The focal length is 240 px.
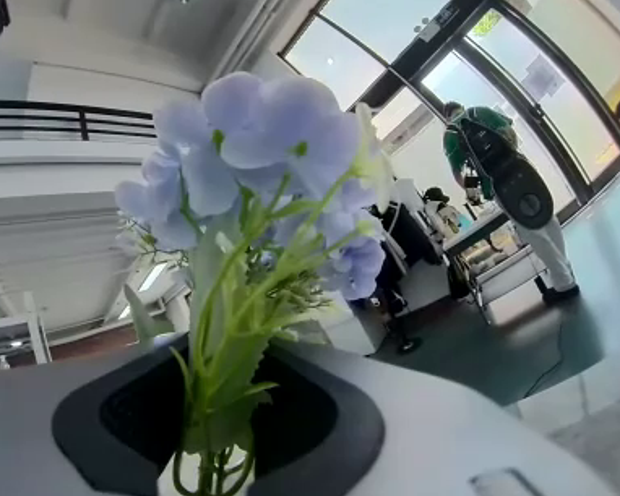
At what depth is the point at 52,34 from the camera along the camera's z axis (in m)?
1.379

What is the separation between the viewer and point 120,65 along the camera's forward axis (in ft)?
7.558

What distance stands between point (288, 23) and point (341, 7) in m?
0.875

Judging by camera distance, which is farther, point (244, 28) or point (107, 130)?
point (244, 28)

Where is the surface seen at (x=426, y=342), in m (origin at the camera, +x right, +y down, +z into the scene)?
(1.160, 0.923, 2.442)

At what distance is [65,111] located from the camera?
1.387m

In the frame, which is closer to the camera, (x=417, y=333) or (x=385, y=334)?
(x=417, y=333)

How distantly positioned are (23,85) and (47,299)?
3269mm

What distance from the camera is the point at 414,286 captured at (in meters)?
2.970

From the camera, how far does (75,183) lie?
1164 millimetres

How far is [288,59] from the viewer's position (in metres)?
3.419

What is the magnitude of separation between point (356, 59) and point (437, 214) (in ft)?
7.653

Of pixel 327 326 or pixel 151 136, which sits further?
pixel 327 326

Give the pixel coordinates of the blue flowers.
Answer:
[257,154]

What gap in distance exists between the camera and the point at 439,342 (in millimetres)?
2296

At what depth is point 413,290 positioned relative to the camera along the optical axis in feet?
9.844

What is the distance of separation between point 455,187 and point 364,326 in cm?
192.8

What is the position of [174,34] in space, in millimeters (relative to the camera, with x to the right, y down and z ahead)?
(-2105, -3770, 2874)
